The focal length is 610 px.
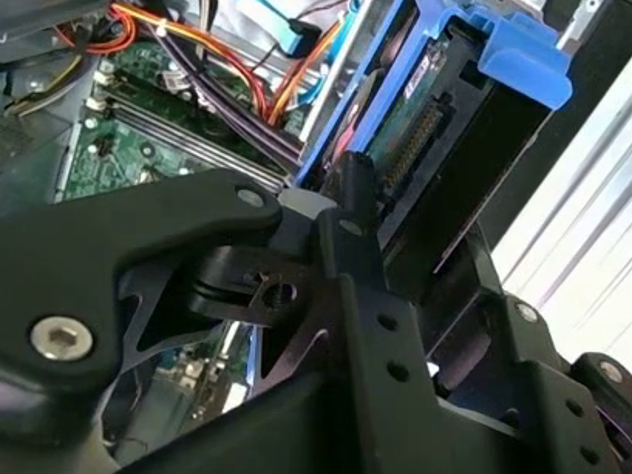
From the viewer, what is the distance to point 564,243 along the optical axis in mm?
465

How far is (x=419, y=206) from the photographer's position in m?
0.14

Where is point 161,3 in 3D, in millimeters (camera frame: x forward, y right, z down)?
(333, -82, -124)

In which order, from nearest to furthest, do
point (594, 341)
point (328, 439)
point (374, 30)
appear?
point (328, 439)
point (374, 30)
point (594, 341)

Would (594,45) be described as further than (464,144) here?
Yes

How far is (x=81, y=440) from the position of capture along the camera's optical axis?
0.233 ft

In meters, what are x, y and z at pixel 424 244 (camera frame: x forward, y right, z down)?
(0.142, 0.025, 0.002)

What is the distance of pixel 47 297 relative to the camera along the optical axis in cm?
7.4

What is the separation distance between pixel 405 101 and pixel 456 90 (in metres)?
0.02

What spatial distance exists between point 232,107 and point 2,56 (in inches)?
7.71

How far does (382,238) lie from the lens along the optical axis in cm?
14.2

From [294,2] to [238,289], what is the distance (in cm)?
33.7

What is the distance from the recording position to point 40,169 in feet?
1.47

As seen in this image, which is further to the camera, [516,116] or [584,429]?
[516,116]

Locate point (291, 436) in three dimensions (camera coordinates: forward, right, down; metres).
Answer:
(0.075, -0.003, 0.024)

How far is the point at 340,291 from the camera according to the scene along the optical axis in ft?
0.31

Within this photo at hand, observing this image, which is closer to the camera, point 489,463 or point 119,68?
point 489,463

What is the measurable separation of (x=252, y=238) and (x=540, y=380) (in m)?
0.06

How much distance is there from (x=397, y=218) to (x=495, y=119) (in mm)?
31

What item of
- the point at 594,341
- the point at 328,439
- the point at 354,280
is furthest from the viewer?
the point at 594,341

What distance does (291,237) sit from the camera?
119mm

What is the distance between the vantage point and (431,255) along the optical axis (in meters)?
0.14

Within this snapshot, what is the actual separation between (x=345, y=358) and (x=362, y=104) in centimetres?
10.6
